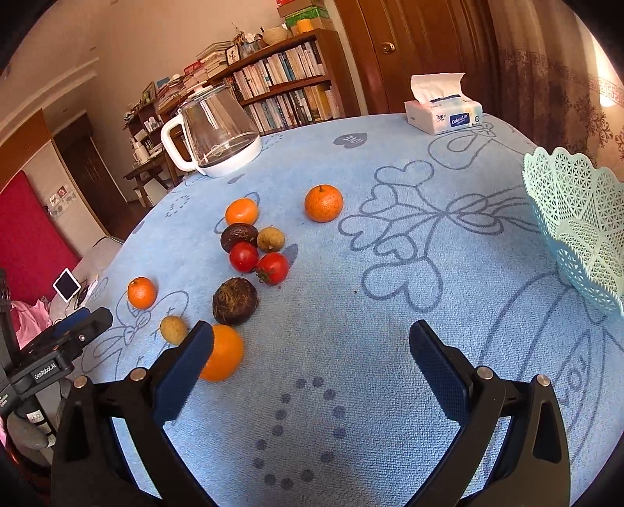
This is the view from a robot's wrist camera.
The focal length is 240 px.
distance the blue patterned desk cloth at x=390, y=312 to the spot at pixel x=504, y=219: 151 mm
farther item, the spot at pixel x=300, y=97 vs the blue patterned desk cloth at x=390, y=312: The spot at pixel x=300, y=97
nearest pick (the spot at pixel x=166, y=82, the spot at pixel x=206, y=273): The spot at pixel x=206, y=273
lens-to-spot at pixel x=366, y=421 distance: 110 mm
spatial distance the spot at pixel x=166, y=82 to the spot at pixel x=206, y=273: 2262 mm
the spot at pixel x=504, y=219 z-depth: 171 mm
the spot at pixel x=491, y=256 depth: 153 mm
the spot at pixel x=337, y=345 depth (from camera): 150 mm
